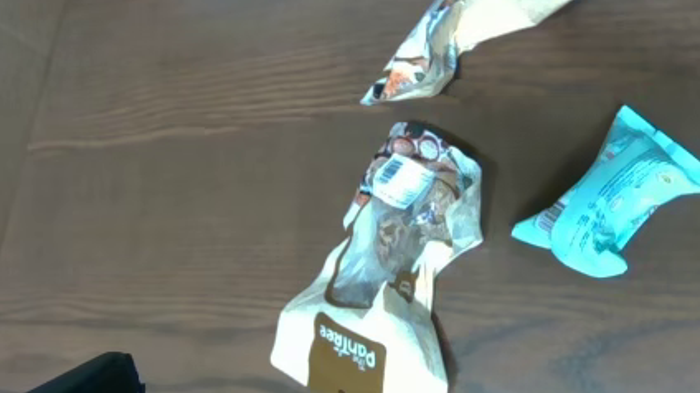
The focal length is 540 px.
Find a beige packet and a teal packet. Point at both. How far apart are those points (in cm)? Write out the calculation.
Beige packet: pixel (359, 349), depth ≈ 37.7 cm
Teal packet: pixel (644, 170), depth ≈ 35.0 cm
Offset across the image ≈ 22.6 cm
Depth offset = 37.7 − 35.0 = 2.7 cm
Distance = √(offset across the image² + depth offset²) = √(22.6² + 2.7²) = 22.8 cm
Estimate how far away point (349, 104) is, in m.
0.493
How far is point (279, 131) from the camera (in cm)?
50.8
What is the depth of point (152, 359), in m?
0.477
